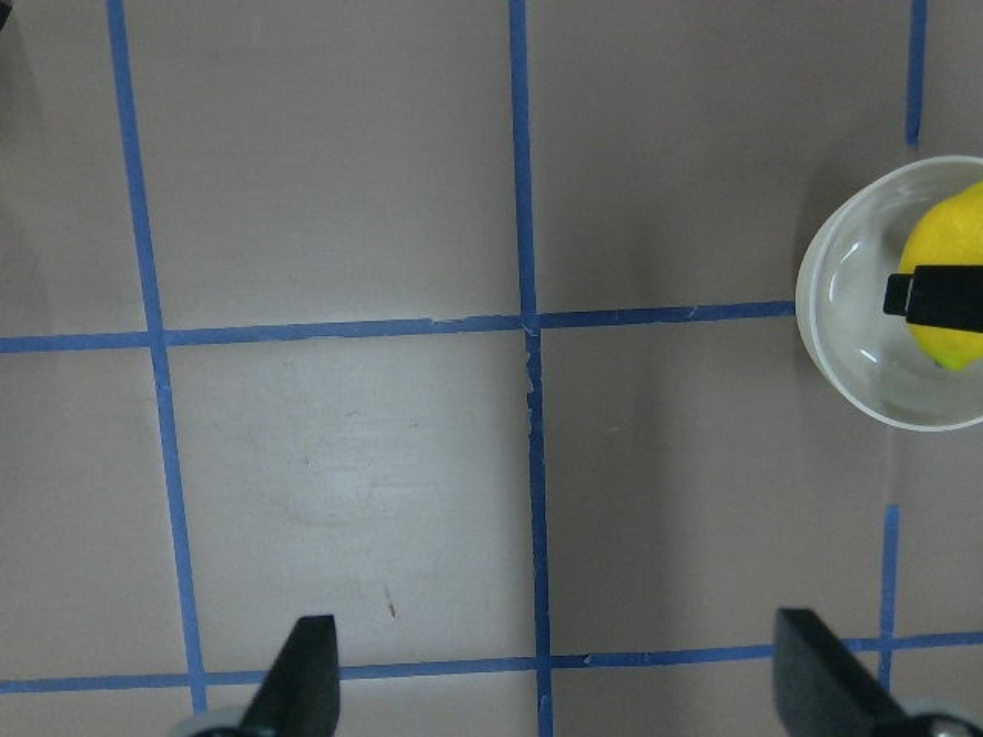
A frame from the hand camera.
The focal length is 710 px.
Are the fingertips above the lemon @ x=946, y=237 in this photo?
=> No.
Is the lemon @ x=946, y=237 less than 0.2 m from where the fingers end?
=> no
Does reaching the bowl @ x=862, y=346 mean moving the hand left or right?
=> Right, as far as I can tell.
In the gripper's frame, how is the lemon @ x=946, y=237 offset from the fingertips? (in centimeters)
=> Go 23.6 cm right, 10.5 cm up and 25.0 cm forward.
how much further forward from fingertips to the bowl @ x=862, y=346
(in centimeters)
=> Looks like 30.0 cm.
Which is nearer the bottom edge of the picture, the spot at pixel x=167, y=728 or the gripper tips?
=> The spot at pixel x=167, y=728 is nearer the bottom of the picture than the gripper tips.
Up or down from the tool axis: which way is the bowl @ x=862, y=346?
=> In the gripper's frame, pointing straight at the bowl @ x=862, y=346 requires the gripper to move up.
